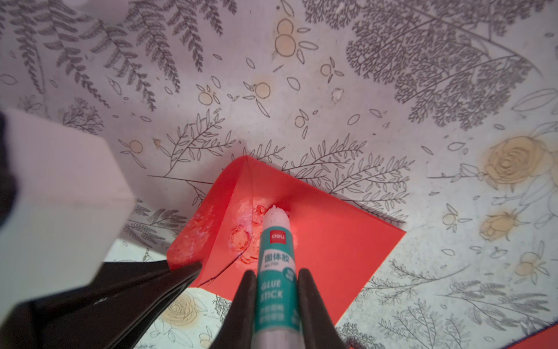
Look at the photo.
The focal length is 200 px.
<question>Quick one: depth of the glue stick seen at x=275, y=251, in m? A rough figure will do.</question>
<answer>0.09 m or so.</answer>
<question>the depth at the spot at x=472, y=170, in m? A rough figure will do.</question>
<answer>About 0.11 m from the camera.</answer>
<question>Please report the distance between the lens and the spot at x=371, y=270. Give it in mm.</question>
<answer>It's 140 mm away.</answer>
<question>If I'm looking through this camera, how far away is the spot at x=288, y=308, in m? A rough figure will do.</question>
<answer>0.07 m from the camera.</answer>
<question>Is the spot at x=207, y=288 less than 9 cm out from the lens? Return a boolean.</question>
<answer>false</answer>
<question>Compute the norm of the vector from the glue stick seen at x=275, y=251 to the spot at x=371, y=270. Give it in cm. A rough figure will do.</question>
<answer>~9 cm</answer>
